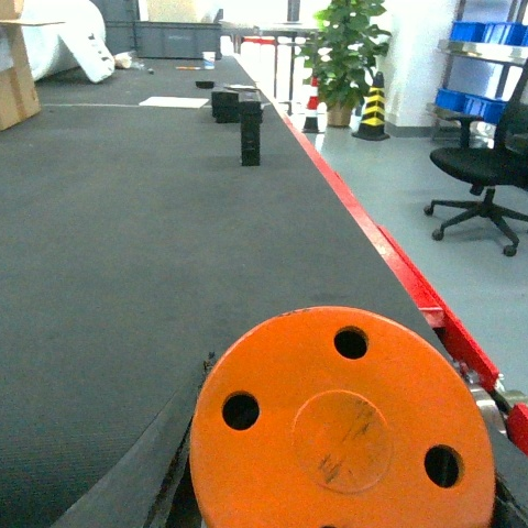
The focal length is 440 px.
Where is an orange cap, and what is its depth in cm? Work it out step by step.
Location: (341, 425)
Edge pixels: (194, 417), (482, 417)
Size in pixels = 482 − 194 = 288 px
Real size ≈ 4.3 cm
Depth = focal length × real size / size in pixels = 440 × 4.3 / 288 = 6.6 cm
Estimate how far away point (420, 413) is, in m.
0.065
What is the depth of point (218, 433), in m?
0.065
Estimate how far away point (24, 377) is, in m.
0.395
